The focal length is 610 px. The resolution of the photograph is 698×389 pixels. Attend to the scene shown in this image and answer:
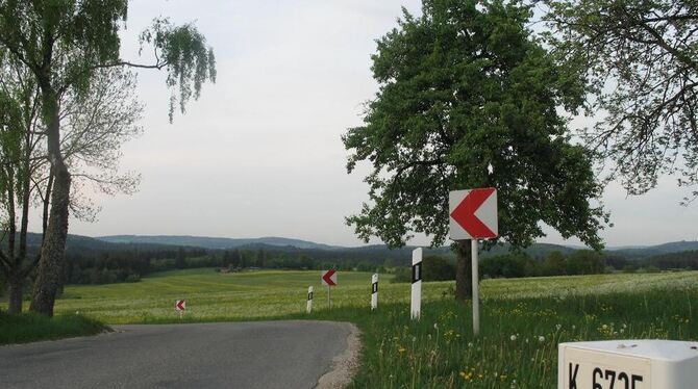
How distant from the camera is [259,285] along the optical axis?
77.0 meters

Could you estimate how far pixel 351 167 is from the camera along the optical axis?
21859mm

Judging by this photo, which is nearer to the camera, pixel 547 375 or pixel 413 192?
pixel 547 375

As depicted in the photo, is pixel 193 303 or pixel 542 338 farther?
pixel 193 303

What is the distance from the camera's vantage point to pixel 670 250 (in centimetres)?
5578

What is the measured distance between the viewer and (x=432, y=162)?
2083 centimetres

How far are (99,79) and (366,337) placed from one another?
11488 mm

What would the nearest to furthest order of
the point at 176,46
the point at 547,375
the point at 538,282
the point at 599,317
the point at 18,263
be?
the point at 547,375 < the point at 599,317 < the point at 176,46 < the point at 18,263 < the point at 538,282

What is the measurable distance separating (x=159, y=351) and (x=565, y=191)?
13.7 m

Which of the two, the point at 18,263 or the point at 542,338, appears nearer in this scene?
the point at 542,338

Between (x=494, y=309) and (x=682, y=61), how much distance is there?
654 centimetres

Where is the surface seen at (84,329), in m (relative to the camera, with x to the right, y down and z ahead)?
(-6.42, 3.28, 14.75)

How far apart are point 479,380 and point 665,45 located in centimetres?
945

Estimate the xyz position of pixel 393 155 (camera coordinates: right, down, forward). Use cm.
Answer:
(147, -130, 2012)

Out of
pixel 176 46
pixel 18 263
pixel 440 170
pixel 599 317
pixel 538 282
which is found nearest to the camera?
pixel 599 317

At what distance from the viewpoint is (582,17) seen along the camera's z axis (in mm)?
11984

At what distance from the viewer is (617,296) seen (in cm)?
1875

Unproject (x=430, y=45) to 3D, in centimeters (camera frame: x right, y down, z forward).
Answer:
(276, -505, 2050)

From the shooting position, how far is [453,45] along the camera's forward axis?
20.5m

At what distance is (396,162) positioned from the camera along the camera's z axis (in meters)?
20.8

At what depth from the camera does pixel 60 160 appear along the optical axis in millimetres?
16516

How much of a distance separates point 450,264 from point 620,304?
5753 centimetres

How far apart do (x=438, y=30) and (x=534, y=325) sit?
1244cm
